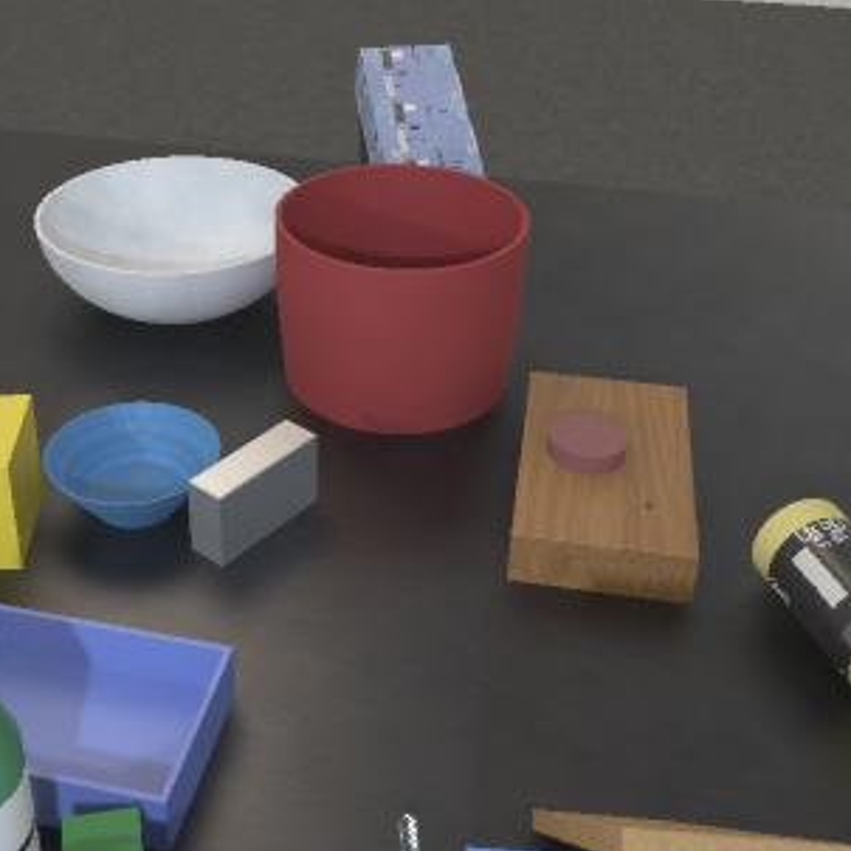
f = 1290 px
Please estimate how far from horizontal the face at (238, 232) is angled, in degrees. 43
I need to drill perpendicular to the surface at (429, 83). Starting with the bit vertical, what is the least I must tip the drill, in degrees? 27
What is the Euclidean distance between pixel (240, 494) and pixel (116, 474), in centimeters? 9.7
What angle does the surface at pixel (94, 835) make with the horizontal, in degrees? 0
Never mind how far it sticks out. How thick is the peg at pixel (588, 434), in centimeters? 4.2
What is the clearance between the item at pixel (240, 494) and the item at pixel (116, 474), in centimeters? 0.5
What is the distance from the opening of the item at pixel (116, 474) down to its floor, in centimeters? 2.7
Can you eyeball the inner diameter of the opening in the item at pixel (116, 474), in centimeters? 9.0
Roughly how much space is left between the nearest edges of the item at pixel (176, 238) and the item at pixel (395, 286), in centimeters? 1.0
